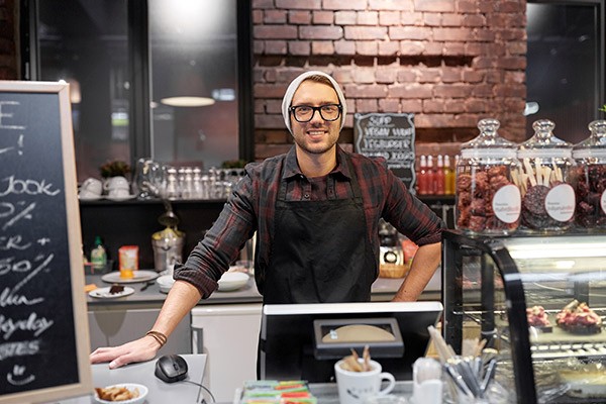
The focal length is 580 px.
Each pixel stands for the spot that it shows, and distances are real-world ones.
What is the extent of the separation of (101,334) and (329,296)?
1486mm

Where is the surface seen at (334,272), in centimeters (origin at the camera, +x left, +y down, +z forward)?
(-12, 26, 214)

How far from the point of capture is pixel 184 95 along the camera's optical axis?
4.10 meters

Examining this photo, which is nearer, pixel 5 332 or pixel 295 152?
pixel 5 332

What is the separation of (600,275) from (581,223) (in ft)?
0.54

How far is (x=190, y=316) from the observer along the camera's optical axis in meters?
3.02

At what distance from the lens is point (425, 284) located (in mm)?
2281

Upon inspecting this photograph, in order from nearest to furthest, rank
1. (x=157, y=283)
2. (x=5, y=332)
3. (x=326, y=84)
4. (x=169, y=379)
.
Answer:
(x=5, y=332) < (x=169, y=379) < (x=326, y=84) < (x=157, y=283)

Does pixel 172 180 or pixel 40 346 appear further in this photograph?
pixel 172 180

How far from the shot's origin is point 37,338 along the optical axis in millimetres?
1114

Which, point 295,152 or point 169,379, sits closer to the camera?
point 169,379

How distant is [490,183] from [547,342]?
0.46m

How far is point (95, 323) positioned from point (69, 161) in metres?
2.06

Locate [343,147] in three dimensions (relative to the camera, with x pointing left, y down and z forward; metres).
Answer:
(-0.27, -0.35, 3.79)

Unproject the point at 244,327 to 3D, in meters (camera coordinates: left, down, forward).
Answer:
(0.30, 0.66, 3.03)

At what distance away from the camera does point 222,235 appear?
6.57 feet

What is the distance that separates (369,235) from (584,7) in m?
3.27

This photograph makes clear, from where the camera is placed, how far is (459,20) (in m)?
3.85

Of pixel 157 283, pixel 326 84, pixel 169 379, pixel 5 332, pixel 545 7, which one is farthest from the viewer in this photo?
pixel 545 7

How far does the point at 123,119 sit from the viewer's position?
4.00 m

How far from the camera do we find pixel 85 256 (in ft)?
12.1

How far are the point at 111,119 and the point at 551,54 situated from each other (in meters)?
3.31

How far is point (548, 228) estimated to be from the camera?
4.84 ft
